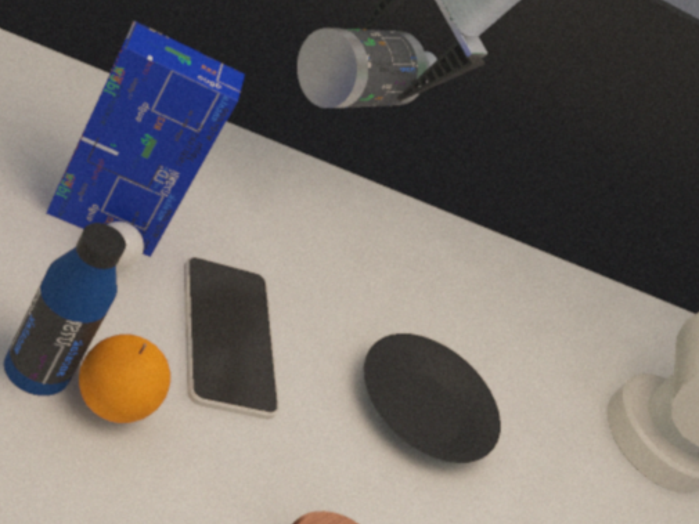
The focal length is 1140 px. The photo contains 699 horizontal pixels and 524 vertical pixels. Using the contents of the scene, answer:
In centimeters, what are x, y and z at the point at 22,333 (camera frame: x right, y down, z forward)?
(-22.8, 5.0, 81.0)

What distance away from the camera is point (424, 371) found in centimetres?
104.8

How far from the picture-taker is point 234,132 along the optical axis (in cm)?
117.0

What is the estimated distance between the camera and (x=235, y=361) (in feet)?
3.082

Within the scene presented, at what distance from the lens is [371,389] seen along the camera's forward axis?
3.212ft

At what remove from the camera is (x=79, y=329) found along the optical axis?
2.594ft

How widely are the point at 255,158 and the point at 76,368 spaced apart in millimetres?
380

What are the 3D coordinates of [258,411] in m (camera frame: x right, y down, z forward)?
(-0.073, 0.119, 0.914)

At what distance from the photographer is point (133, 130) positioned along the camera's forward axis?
902 millimetres

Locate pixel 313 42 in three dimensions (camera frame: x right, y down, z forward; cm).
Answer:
(-3.0, -18.6, 96.6)

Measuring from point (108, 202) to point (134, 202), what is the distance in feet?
0.072

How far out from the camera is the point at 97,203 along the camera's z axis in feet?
3.122

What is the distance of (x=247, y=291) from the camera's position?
1.004 m

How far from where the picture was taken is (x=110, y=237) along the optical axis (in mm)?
770
